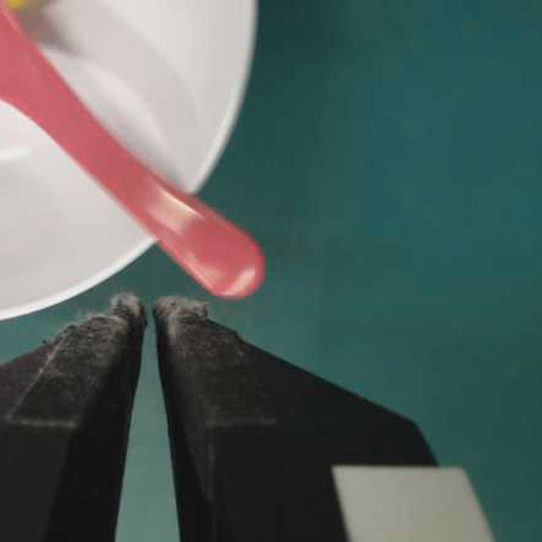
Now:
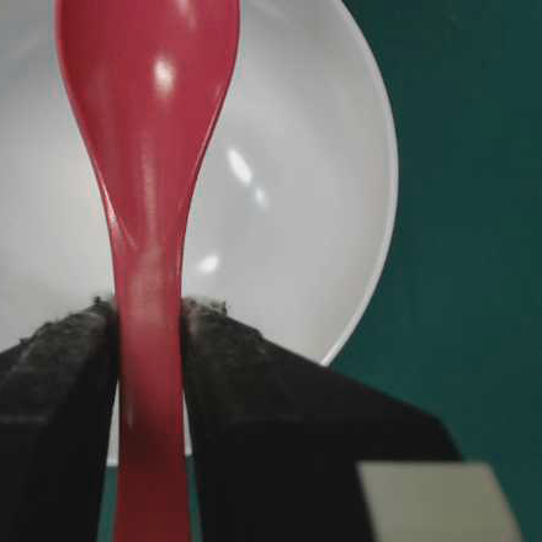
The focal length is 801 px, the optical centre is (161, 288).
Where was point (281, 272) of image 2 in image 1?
[173, 42]
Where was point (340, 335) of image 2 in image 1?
[240, 84]
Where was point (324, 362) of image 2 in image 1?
[233, 123]
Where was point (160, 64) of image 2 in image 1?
out of view
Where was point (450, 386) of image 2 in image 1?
[472, 102]
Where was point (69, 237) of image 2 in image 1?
out of view
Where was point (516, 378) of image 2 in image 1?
out of view
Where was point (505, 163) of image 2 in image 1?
out of view
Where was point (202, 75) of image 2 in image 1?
out of view
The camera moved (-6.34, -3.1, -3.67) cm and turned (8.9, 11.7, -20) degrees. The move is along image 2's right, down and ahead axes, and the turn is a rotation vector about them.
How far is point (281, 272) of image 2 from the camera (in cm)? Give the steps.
In image 1: (173, 42)
Lens distortion: small
With the camera's turn undone = (173, 42) rotated by (-8.9, -11.7, 20) degrees = (74, 160)
Shift in x = 74 - 281 = -207 px
Pixels from centre = 74 - 161 = -87 px
Depth = (focal length · move right - pixels from centre · move ahead) / shift = (801 · (-6.34) - (-87) · (-3.67)) / (-207) = (-5078.34 - 319.29) / (-207) = -5397.63 / (-207) = 26.1 cm
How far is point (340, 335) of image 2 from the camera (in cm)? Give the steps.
In image 1: (240, 84)
Lens distortion: small
With the camera's turn undone = (240, 84) rotated by (-8.9, -11.7, 20) degrees = (121, 221)
Shift in x = 121 - 340 = -219 px
Pixels from centre = 121 - 161 = -40 px
Depth = (focal length · move right - pixels from centre · move ahead) / shift = (801 · (-6.34) - (-40) · (-3.67)) / (-219) = (-5078.34 - 146.8) / (-219) = -5225.14 / (-219) = 23.9 cm
